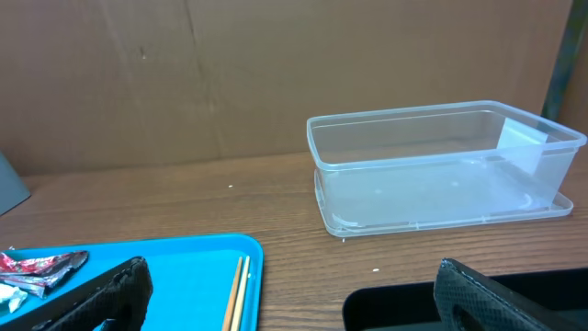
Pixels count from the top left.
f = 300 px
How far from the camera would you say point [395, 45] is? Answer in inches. 20.9 in.
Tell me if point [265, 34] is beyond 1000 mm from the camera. No.
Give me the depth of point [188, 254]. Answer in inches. 14.8 in.
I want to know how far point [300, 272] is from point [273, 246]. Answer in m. 0.057 m.
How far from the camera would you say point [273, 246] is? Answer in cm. 37.9 cm.
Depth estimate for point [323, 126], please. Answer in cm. 47.6 cm.
